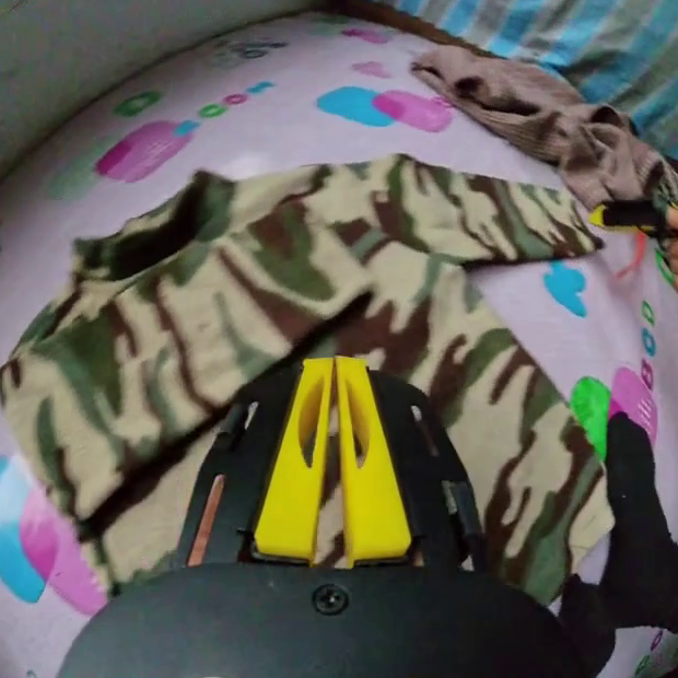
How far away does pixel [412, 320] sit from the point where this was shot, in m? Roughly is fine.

0.25m.

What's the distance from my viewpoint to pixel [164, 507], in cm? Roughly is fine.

18cm.

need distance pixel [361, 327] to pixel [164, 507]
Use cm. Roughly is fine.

21cm.

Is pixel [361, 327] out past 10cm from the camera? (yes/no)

Yes.

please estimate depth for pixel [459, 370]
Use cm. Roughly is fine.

25cm.

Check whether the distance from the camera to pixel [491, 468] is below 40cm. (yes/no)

Yes.

